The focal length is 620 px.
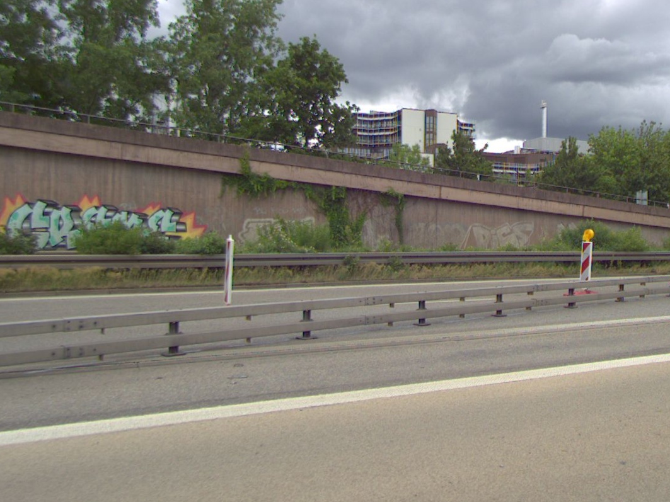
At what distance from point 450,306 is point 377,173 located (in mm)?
20719

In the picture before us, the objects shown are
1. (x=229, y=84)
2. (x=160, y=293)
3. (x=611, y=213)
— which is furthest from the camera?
(x=229, y=84)

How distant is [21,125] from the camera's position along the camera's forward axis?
82.3ft

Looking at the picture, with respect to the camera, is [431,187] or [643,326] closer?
[643,326]

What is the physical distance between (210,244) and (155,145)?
1244 cm

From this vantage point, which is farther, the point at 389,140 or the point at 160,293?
the point at 389,140

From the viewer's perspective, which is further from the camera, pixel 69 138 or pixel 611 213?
pixel 611 213

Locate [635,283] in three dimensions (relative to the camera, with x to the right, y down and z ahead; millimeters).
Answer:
(7992, 864, 15679)

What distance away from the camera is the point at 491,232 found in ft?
110

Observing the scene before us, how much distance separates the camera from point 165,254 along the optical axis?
15.6m

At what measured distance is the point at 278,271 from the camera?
53.6 feet

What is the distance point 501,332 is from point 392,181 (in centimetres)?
2235

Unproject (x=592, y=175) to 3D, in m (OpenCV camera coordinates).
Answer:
(21.28, -6.00, 48.88)

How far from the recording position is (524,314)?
10.6 metres

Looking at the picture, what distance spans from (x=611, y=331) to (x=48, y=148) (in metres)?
23.4

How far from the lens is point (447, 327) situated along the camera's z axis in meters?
9.02

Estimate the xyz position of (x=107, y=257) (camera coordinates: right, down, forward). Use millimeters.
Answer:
(-5122, 131, 15155)

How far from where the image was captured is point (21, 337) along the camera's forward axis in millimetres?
8545

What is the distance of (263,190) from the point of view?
28.7 metres

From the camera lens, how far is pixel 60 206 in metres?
26.1

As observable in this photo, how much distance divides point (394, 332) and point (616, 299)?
6.30m

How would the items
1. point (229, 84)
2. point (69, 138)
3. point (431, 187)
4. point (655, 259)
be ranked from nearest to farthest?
point (655, 259), point (69, 138), point (431, 187), point (229, 84)

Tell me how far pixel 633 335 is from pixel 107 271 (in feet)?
37.2
